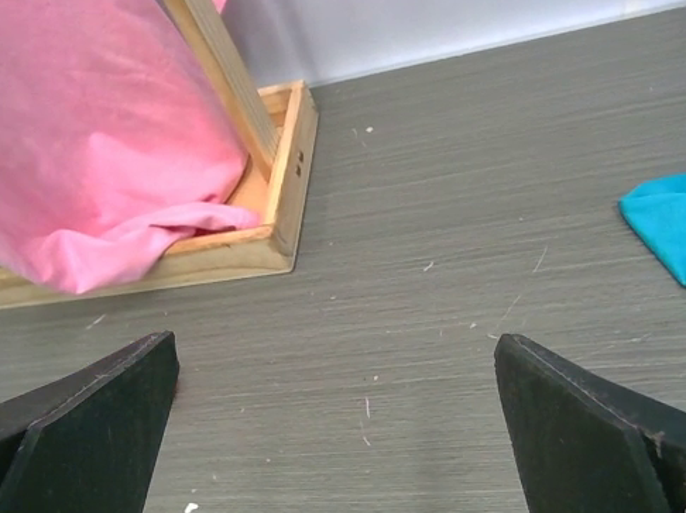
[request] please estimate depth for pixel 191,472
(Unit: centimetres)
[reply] I'd say 42.4 centimetres.
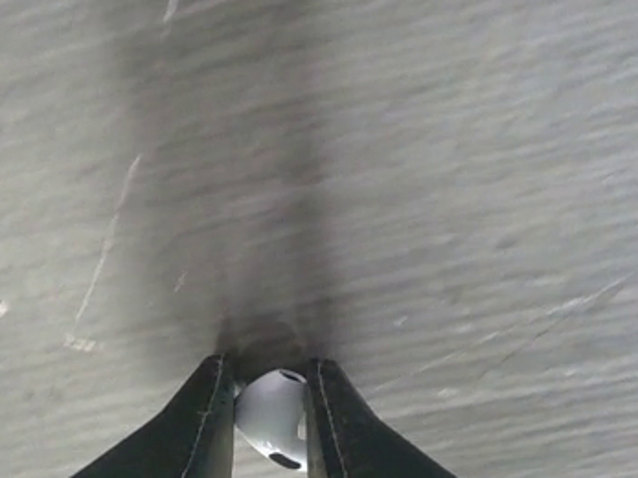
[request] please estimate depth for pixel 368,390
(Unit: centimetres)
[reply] I'd say 15.1 centimetres.
